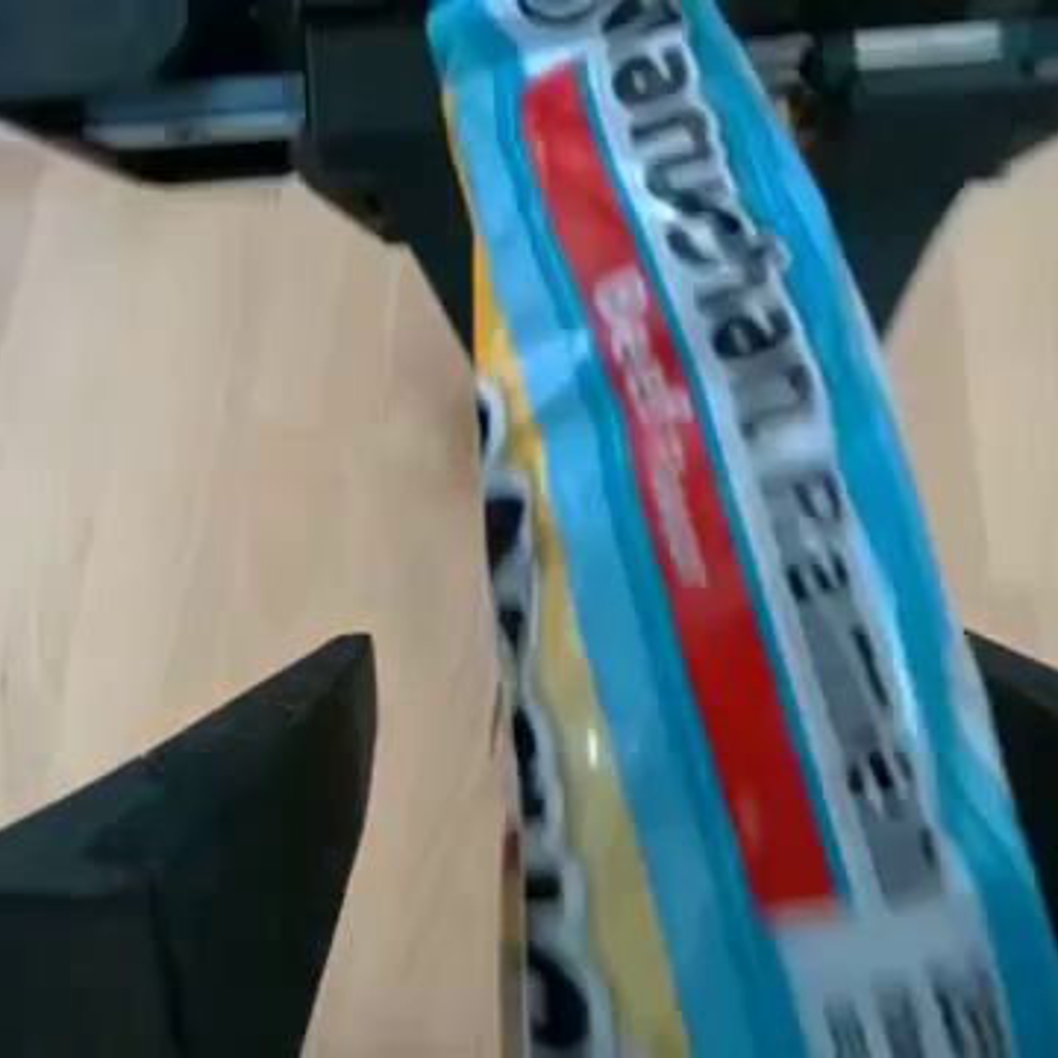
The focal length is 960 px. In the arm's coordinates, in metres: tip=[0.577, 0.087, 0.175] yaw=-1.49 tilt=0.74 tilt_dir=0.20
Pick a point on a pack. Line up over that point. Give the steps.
Pack: pixel (703, 559)
Spot straight below the gripper: (648, 820)
Gap right in the picture ≈ 0.006 m
Gap up in the picture ≈ -0.001 m
Picture right, in the arm's axes = (cos(yaw), sin(yaw)) = (cos(-1.49), sin(-1.49)) = (0.081, -0.997)
Picture up, in the arm's axes = (-sin(yaw), cos(yaw)) = (0.997, 0.081)
Move = gap right × picture right + gap up × picture up = 0.006 × (0.081, -0.997) + (-0.001) × (0.997, 0.081) = (-0.001, -0.006) m
Target = tip + move = (0.577, 0.087) + (-0.001, -0.006) = (0.576, 0.081) m
Length of the move = √((-0.001)² + (-0.006)²) = 0.006 m
Already lined up (within 0.02 m)? 0.006 < 0.02, so yes
